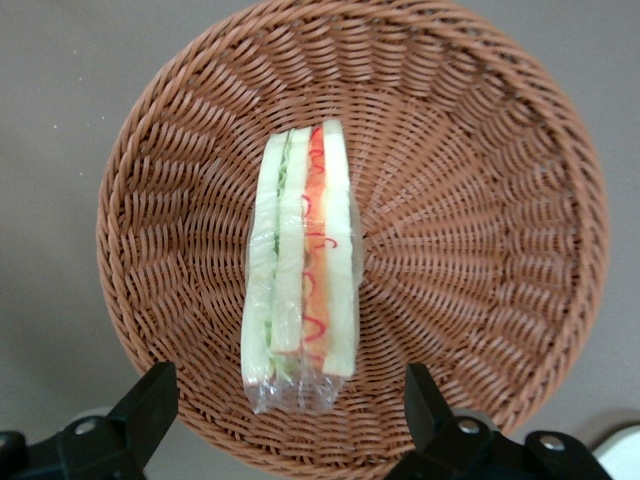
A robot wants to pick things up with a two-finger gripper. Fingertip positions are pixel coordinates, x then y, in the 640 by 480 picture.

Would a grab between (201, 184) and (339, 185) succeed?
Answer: No

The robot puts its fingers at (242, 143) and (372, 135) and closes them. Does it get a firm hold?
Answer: No

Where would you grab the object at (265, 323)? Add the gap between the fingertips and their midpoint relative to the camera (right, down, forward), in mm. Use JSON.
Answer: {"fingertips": [[227, 259], [378, 246]], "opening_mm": 74, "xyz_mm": [-10, 4, 188]}

